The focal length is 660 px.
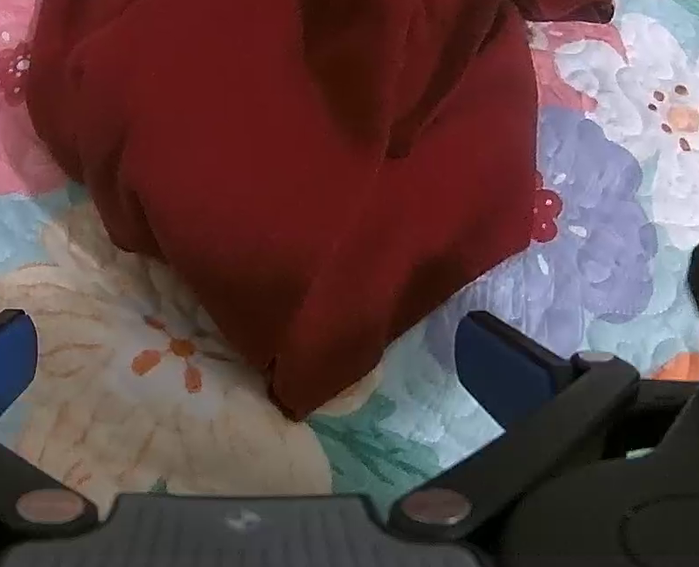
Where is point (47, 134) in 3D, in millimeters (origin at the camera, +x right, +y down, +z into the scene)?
(-135, -65, 271)

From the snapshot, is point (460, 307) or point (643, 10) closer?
point (460, 307)

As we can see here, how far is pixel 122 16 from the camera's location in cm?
23.9

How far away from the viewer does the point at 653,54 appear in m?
0.380

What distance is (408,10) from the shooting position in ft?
0.789

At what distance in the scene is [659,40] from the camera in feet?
1.277

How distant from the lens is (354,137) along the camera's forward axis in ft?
0.779

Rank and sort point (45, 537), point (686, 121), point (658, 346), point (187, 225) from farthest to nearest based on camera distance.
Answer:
point (686, 121) > point (658, 346) > point (187, 225) > point (45, 537)

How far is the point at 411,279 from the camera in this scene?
0.849ft

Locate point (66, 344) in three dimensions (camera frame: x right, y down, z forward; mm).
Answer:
(-100, 24, 224)

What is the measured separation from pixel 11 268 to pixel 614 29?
1.225 ft

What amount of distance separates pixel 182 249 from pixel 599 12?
26.0cm

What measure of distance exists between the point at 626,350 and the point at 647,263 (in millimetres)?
49

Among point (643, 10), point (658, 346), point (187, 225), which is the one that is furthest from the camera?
point (643, 10)

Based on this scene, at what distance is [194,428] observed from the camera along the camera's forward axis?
8.64 inches

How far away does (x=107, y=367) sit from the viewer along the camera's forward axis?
0.733 ft

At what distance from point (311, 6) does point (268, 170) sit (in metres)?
0.086

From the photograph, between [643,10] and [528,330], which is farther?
[643,10]

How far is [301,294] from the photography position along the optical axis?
0.721 ft

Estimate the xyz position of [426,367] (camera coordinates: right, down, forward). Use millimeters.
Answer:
(31, 33, 260)

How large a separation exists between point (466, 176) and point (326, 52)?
7.8 centimetres

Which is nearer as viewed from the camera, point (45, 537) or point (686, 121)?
point (45, 537)

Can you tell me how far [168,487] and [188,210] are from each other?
0.309 ft
